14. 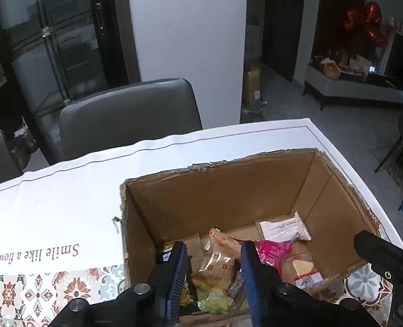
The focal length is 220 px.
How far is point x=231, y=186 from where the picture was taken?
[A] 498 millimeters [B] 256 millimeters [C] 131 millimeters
B

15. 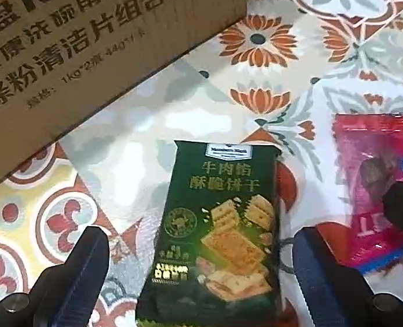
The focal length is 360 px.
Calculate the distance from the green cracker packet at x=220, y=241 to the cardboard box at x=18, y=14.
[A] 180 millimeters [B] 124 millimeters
B

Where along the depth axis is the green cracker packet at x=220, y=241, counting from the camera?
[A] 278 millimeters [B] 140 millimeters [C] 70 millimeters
B

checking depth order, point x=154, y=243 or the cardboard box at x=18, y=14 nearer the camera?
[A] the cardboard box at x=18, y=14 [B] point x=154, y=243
A

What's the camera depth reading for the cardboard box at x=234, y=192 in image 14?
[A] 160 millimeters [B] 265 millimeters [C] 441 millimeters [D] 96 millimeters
B

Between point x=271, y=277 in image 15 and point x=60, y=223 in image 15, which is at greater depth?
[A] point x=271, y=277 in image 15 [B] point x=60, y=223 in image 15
B

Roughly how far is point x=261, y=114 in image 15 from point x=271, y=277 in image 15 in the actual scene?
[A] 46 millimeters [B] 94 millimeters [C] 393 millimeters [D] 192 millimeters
B

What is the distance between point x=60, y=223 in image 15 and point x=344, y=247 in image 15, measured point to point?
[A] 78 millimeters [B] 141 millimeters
B

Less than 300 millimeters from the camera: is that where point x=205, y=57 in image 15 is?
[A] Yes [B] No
A

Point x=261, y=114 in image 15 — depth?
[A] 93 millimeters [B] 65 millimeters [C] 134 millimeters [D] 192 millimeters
D

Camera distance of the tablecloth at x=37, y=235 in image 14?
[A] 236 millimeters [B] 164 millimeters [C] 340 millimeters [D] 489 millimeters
C

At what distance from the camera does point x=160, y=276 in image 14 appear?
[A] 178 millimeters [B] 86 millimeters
B

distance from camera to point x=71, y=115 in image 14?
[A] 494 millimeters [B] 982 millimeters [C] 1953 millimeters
A

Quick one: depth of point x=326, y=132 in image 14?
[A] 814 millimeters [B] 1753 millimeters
B

